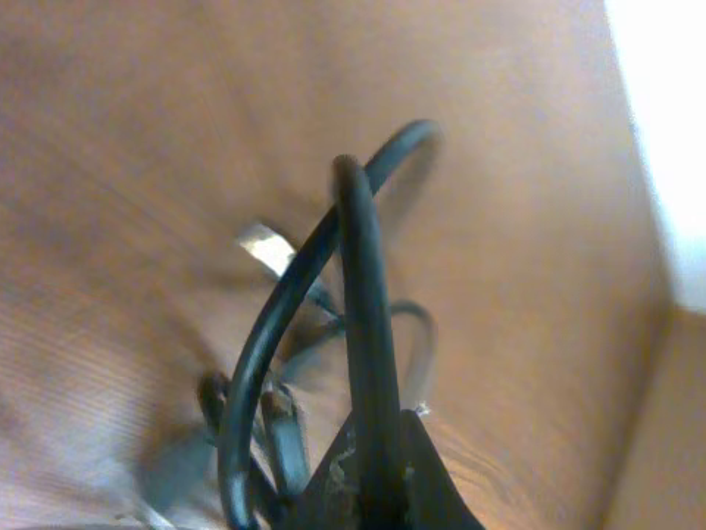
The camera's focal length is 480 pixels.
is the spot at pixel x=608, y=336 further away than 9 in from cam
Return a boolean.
true
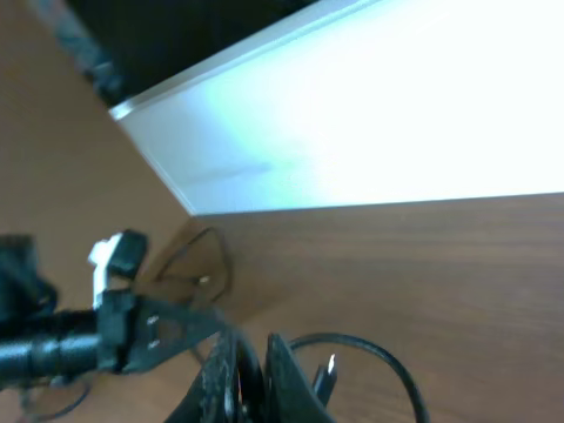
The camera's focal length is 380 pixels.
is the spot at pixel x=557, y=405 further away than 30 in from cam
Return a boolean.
false
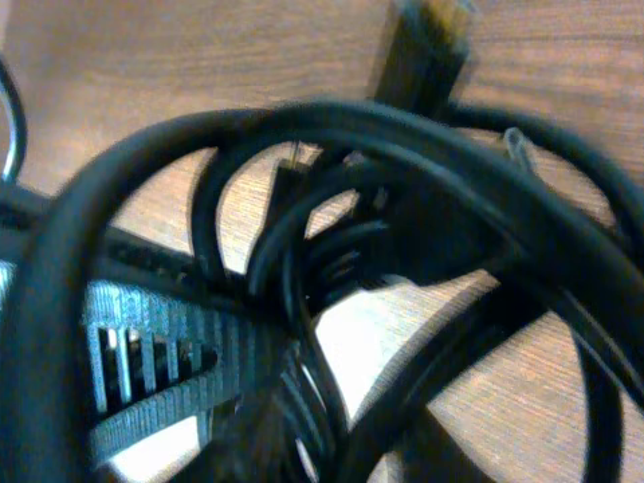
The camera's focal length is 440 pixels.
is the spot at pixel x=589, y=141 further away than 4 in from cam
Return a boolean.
true
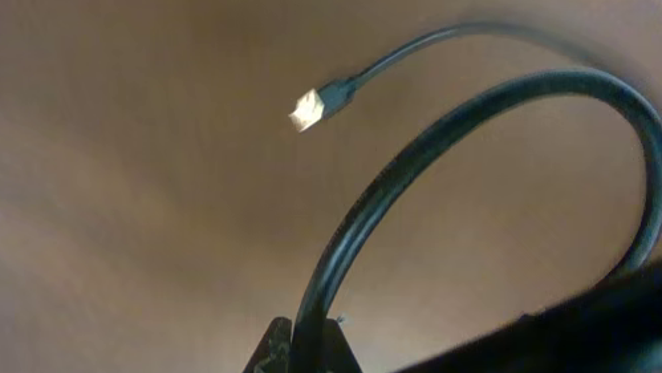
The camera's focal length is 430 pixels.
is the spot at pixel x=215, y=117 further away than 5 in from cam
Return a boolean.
true
